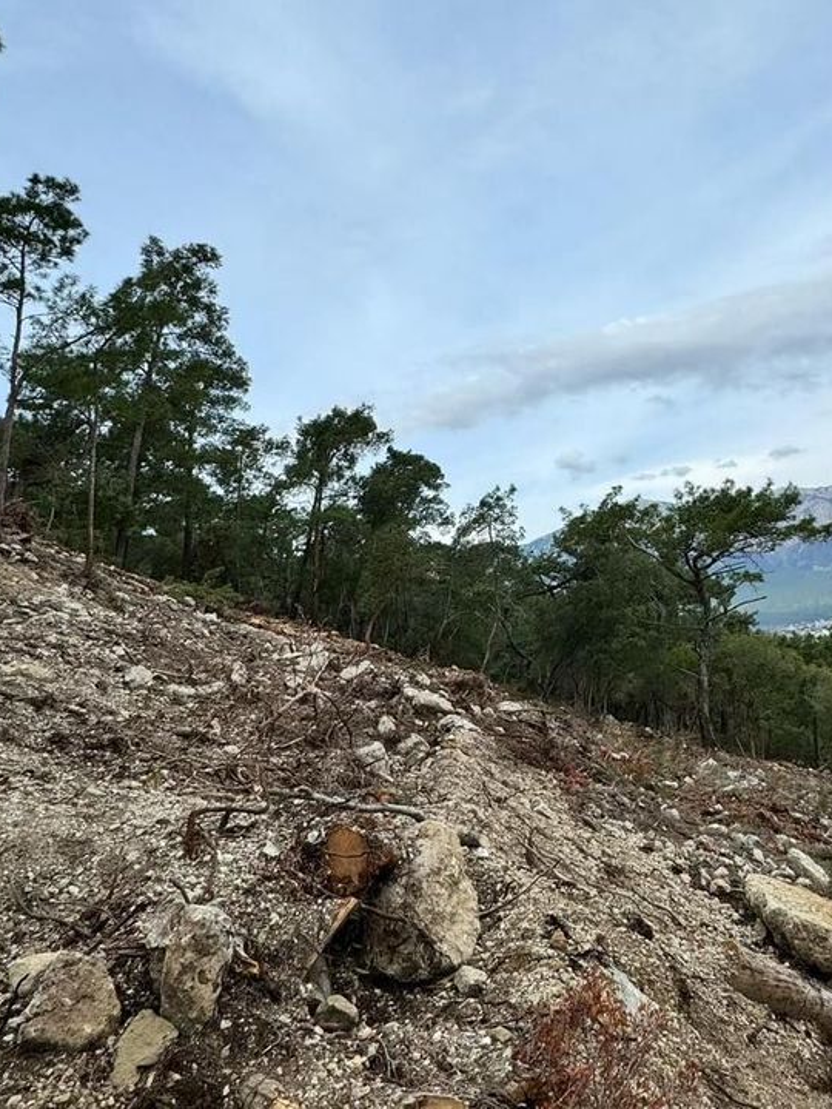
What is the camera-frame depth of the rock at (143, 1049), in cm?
319.3
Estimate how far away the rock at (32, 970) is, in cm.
350.2
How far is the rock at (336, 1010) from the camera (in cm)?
356.4
